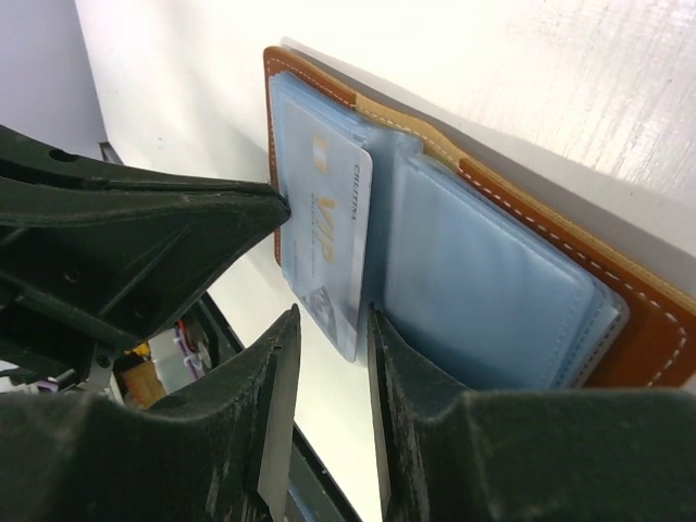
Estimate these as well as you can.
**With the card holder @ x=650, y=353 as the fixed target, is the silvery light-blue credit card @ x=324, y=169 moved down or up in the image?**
Down.

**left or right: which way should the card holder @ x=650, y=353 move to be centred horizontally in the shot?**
Left.

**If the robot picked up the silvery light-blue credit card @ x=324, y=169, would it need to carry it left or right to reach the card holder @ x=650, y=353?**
Right.

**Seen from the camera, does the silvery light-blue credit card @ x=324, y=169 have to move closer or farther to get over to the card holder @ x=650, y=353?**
Closer.

